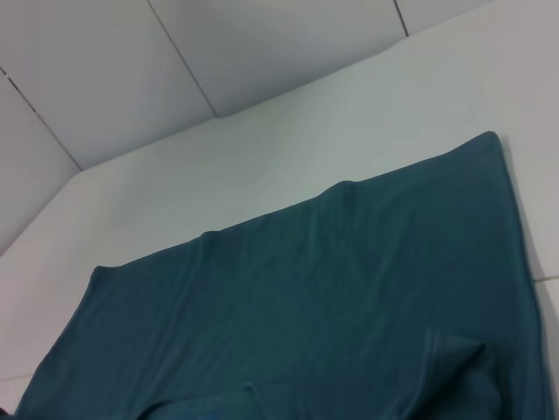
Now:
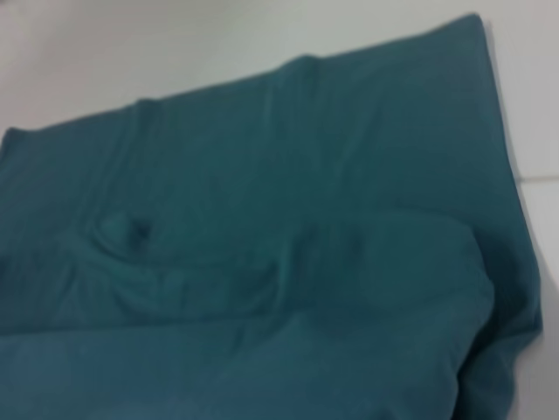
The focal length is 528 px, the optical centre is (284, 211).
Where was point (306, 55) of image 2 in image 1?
[344, 182]
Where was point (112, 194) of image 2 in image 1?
[182, 319]
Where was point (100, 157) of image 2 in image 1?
[172, 286]
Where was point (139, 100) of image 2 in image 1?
[204, 233]
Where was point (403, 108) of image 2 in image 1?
[434, 219]
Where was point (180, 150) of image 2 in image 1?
[240, 274]
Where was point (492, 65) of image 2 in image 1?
[510, 175]
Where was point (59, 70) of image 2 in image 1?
[136, 215]
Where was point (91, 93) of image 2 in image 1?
[163, 231]
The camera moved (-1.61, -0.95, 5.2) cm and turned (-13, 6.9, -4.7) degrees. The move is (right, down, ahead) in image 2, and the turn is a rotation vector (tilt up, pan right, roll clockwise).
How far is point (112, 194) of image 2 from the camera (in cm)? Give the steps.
Match in image 1: (182, 319)
Lens distortion: small
Without the rotation = (182, 319) rotated by (13, -6.9, 4.7) degrees = (113, 188)
Shift in y = 188 - 194 = -6 px, too small to triangulate
Depth: about 49.4 cm
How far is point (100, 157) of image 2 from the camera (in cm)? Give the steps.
Match in image 1: (172, 286)
Lens distortion: small
Without the rotation = (172, 286) rotated by (13, -6.9, 4.7) degrees = (103, 154)
Shift in x = 103 - 100 = 3 px, too small to triangulate
Depth: about 54.8 cm
